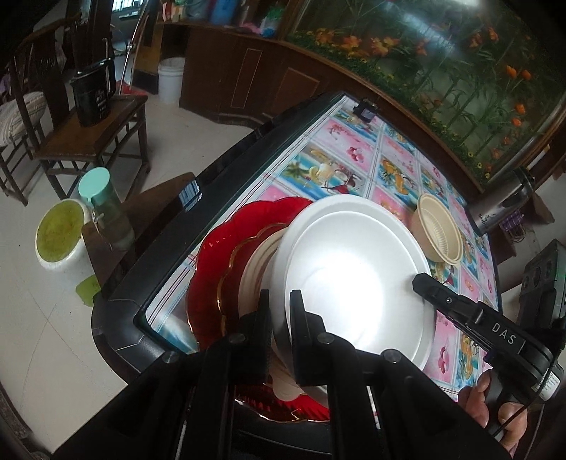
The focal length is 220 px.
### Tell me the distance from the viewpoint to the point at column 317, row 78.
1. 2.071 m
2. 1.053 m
2.

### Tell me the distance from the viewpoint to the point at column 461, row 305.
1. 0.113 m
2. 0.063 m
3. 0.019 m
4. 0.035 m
1.

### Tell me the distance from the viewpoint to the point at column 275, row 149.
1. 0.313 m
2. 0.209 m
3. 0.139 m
1.

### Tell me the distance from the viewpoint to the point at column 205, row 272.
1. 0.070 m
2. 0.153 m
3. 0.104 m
2.

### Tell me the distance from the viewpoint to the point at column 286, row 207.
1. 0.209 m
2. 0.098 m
1.

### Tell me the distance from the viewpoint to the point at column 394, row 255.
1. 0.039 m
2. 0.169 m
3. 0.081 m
2.

